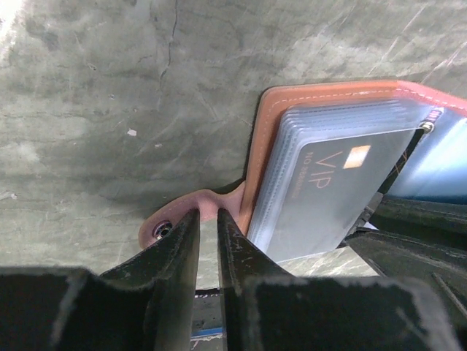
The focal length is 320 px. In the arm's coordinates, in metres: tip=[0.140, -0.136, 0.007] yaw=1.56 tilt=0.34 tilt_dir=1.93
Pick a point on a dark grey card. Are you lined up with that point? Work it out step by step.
Dark grey card: pixel (336, 183)
Where the gripper would land: (207, 212)
Error right in the picture ≈ 0.056 m
Error up in the picture ≈ 0.016 m
Picture right, in the arm's axes = (cos(yaw), sin(yaw)) = (cos(1.56), sin(1.56)) = (0.011, 1.000)
Picture up, in the arm's axes = (-sin(yaw), cos(yaw)) = (-1.000, 0.011)
Move = error right · picture right + error up · picture up = 0.056 · (0.011, 1.000) + 0.016 · (-1.000, 0.011) = (-0.015, 0.056) m
Goal = tip + move = (0.140, -0.136) + (-0.015, 0.056) = (0.125, -0.080) m
Distance to move = √((-0.015)² + 0.056²) = 0.058 m
Lined up (within 0.02 m)? 0.058 ≥ 0.02, so no
